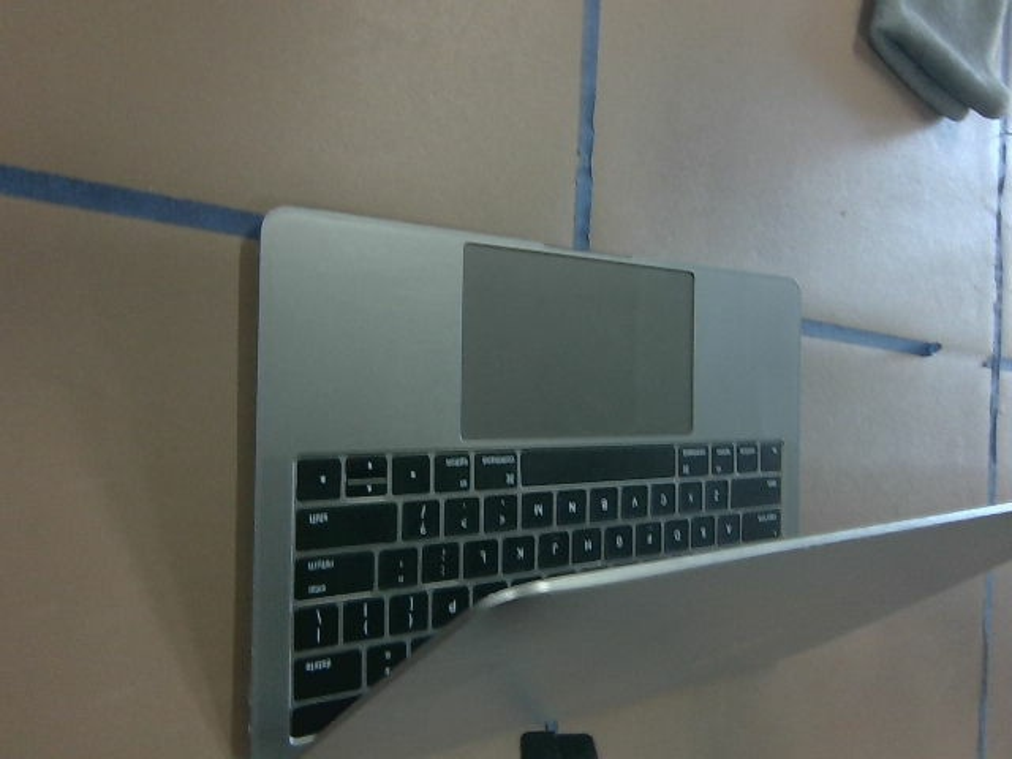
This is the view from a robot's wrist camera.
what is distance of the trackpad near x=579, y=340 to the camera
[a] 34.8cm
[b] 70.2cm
a
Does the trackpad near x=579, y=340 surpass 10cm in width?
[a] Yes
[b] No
b
